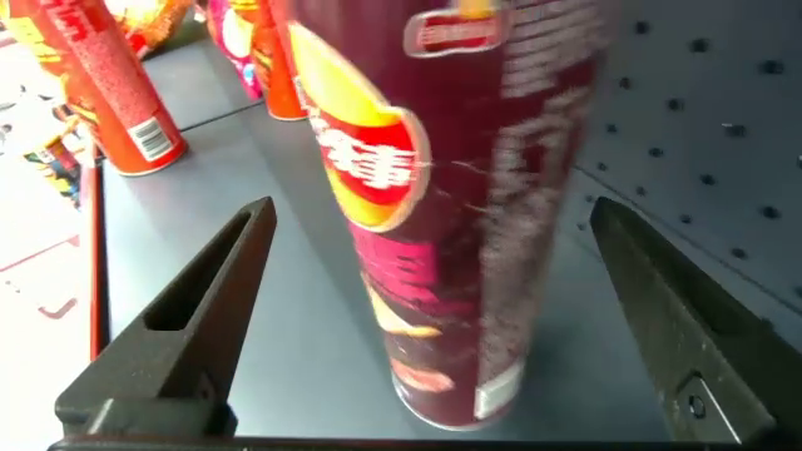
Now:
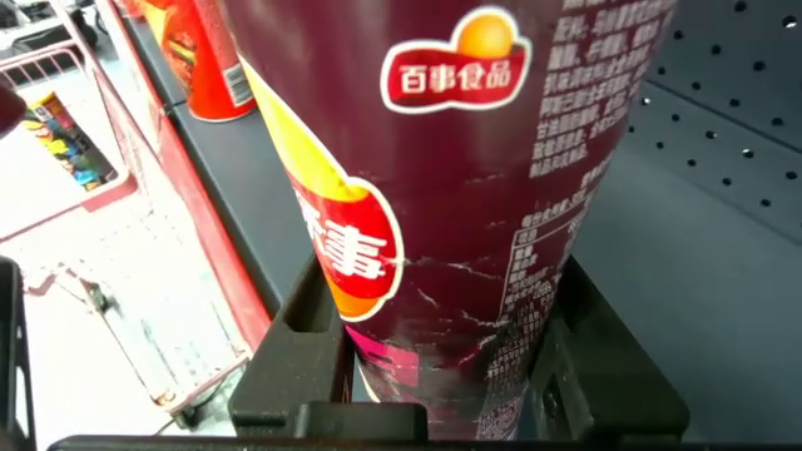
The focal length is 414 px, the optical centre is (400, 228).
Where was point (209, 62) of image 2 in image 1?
[111, 122]
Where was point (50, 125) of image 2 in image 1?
[53, 166]
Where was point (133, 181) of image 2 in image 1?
hidden
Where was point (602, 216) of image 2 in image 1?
hidden
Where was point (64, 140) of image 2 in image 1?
[66, 180]
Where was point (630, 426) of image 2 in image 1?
on the gripper
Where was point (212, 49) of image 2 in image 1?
[111, 110]
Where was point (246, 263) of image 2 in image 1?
[96, 326]
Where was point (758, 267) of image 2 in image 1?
[624, 354]
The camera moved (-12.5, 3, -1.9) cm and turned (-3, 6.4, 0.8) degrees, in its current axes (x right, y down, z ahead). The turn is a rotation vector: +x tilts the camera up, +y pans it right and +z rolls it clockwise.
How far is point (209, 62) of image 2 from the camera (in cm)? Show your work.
Match in image 1: (111, 122)
Lens distortion: small
Corrected for the turn = (111, 122) rotated by (3, -6.4, -0.8) degrees = (29, 92)
Shift in x = 29 - 209 = -180 px
Pixels from centre = 29 - 400 = -371 px
Depth = (focal length · move right - pixels from centre · move ahead) / shift = (414 · (-12.5) - (-371) · (-1.9)) / (-180) = (-5175 - 704.9) / (-180) = -5879.9 / (-180) = 32.7 cm
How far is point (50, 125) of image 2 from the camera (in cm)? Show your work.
Match in image 1: (53, 166)
Lens distortion: small
Corrected for the turn = (53, 166) rotated by (3, -6.4, -0.8) degrees = (-39, 141)
Shift in x = -39 - 50 = -89 px
Pixels from centre = -39 - 400 = -439 px
Depth = (focal length · move right - pixels from centre · move ahead) / shift = (414 · (-12.5) - (-439) · (-1.9)) / (-89) = (-5175 - 834.1) / (-89) = -6009.1 / (-89) = 67.5 cm
